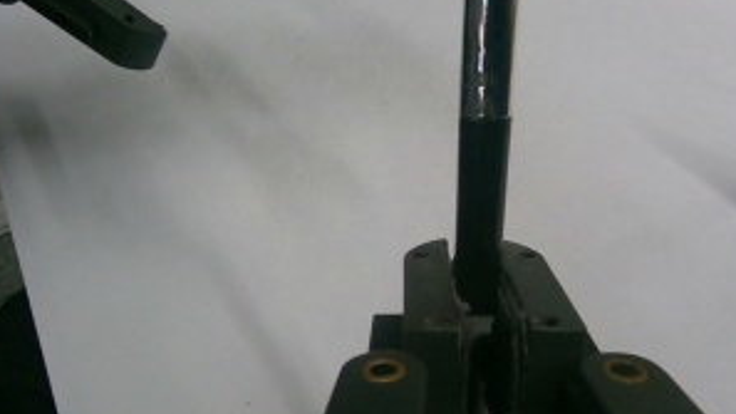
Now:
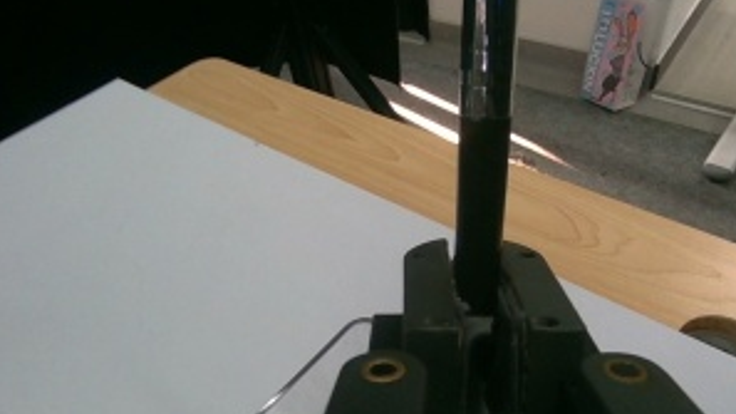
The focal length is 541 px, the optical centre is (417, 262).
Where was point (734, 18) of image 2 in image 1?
out of view
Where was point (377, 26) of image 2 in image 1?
out of view
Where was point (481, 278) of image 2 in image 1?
on the gripper
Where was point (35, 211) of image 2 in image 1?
out of view
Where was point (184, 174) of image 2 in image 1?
out of view
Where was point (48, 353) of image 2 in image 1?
hidden
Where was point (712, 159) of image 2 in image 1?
out of view
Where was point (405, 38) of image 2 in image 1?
out of view
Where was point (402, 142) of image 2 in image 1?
out of view
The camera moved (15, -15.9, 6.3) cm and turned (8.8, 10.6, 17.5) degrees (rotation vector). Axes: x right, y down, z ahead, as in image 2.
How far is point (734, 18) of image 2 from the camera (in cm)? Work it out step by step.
Match in image 1: out of view, so can't triangulate
Estimated depth ≈ 176.8 cm
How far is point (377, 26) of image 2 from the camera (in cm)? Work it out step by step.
Match in image 1: out of view, so can't triangulate
Estimated depth ≈ 146.8 cm
